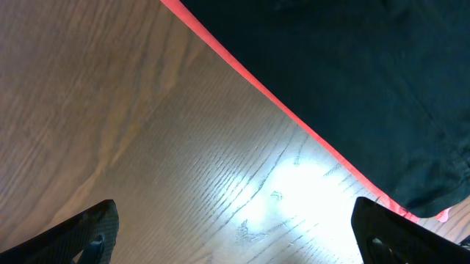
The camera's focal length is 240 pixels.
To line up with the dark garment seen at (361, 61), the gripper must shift right.
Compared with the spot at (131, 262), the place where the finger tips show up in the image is higher.
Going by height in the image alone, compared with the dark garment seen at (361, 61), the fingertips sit lower.
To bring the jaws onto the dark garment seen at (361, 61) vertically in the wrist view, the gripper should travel 3.3 cm up.
